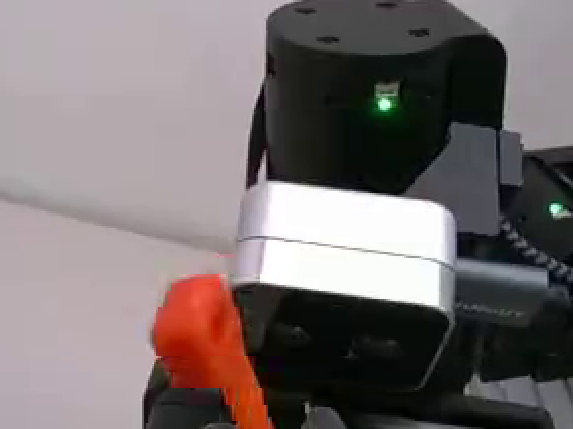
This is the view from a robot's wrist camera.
Checking: how far is the spot at (360, 147) from my camera right now? Reply in plain English.
Around 9 inches.
Which object has the greater depth, the spot at (94, 224) or the spot at (553, 350)? Reply in plain English.
Probably the spot at (94, 224).
what is distance of the spot at (317, 366) to the camera
Reply in plain English.
I'd say 7 inches.
whether the spot at (102, 232) is farther from the viewer than the spot at (490, 125)
Return a boolean.
True
For the log: distance between the spot at (553, 350) and the spot at (490, 125)? Reply in plain English.
Around 3 inches, point to point.
If you measured straight from the spot at (317, 366) to the spot at (102, 232) with a ruler, what would you get? Reply in plain English.
approx 35 inches
Work out how far the spot at (94, 224) is from the spot at (360, 147). Reply in plain English.
That's roughly 33 inches.
